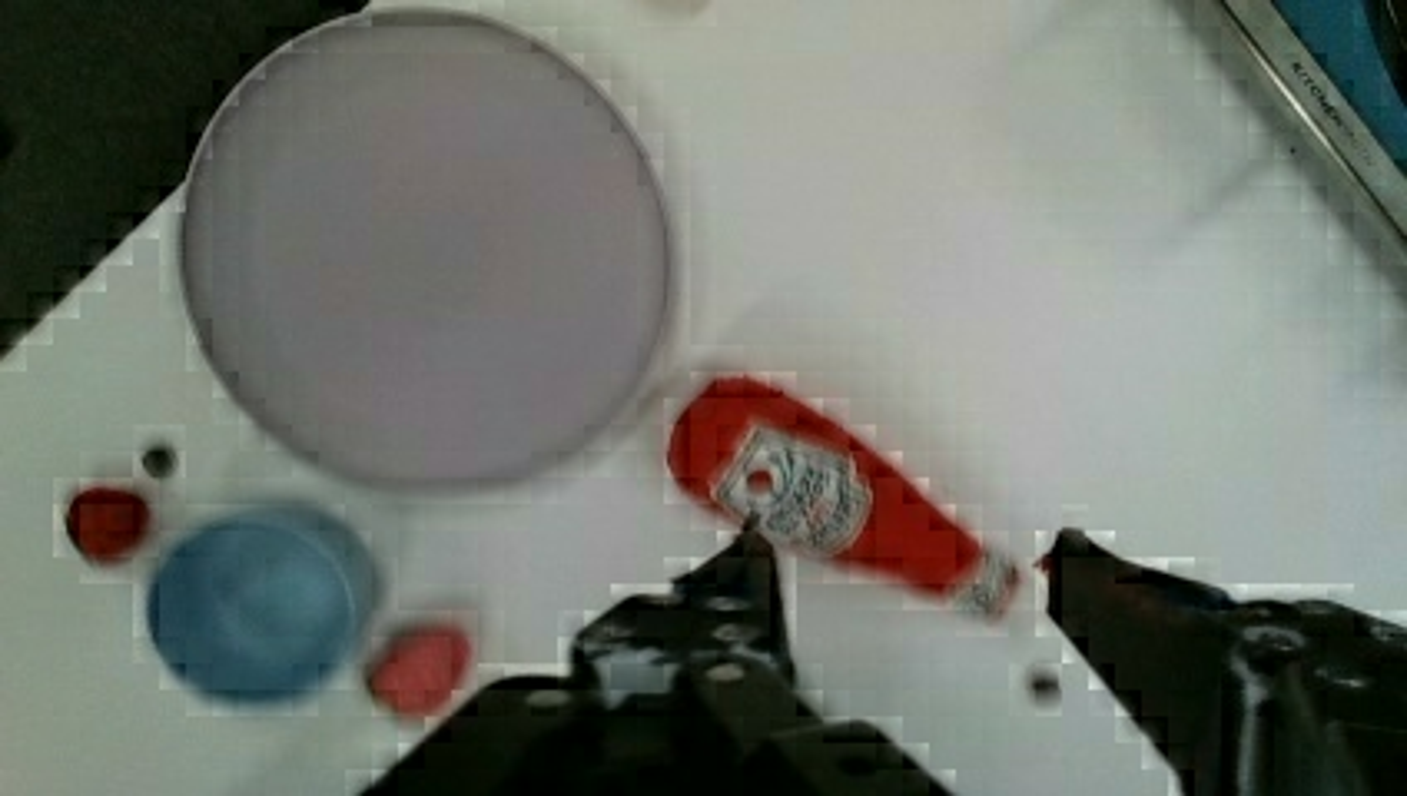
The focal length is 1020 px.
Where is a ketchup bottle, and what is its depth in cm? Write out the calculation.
Pixel: (768, 462)
Edges: (684, 415), (1012, 596)
Size in the image = √((1012 - 684)² + (596 - 415)²) = 375 px
Real size ≈ 19.5 cm
Depth = focal length · real size / size in the image = 1020 · 19.5 / 375 = 53.0 cm
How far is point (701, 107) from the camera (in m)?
0.56
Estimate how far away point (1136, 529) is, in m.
0.55
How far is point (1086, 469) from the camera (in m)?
0.56
